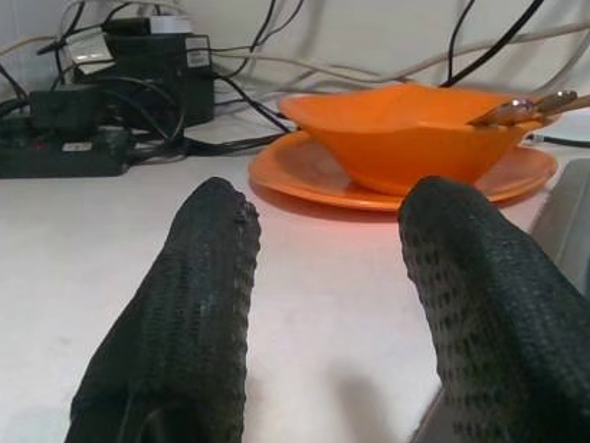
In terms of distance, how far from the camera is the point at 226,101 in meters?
0.711

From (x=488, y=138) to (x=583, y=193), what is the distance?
10.8 cm

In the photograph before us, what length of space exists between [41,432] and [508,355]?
6.61 inches

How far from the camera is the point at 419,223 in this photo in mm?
92

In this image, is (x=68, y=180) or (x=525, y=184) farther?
(x=68, y=180)

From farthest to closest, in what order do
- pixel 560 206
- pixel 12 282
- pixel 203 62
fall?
1. pixel 203 62
2. pixel 560 206
3. pixel 12 282

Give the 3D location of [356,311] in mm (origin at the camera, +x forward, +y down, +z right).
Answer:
(253, 39, 26)

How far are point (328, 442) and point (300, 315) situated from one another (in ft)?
0.257

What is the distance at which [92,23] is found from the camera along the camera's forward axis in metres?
0.728

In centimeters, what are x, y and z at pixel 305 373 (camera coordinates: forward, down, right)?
(21.1, 5.4, 0.4)

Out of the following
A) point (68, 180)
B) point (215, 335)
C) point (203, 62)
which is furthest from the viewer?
point (203, 62)

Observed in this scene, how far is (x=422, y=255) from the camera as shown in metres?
0.091

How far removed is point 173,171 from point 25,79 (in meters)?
0.359

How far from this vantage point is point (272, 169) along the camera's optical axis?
1.489 ft

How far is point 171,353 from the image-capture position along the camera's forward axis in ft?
0.206

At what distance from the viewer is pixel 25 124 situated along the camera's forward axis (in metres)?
0.488

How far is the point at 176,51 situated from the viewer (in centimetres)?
64.9

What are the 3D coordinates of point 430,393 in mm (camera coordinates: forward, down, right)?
(198, 57, 45)

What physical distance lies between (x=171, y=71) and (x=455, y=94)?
328 mm

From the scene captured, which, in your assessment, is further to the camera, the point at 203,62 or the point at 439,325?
the point at 203,62

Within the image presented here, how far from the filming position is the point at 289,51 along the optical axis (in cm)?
68.1

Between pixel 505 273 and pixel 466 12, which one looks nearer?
pixel 505 273

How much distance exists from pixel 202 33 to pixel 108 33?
5.15 inches
